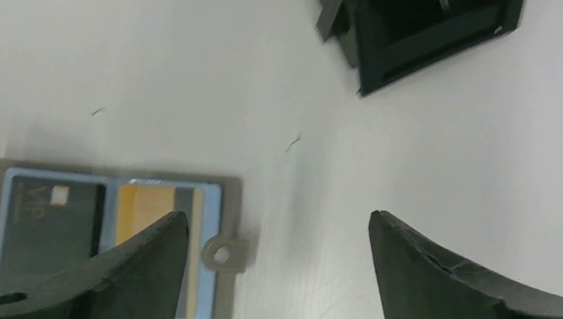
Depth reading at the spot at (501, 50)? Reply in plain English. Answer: Close to 12.5in.
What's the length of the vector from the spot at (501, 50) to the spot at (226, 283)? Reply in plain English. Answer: Best guess: 10.4in.
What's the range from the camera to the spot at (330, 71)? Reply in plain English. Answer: Around 12.0in.
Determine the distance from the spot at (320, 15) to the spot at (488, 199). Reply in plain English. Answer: roughly 7.0in
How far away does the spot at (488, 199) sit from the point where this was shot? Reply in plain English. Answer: I'd say 12.0in.
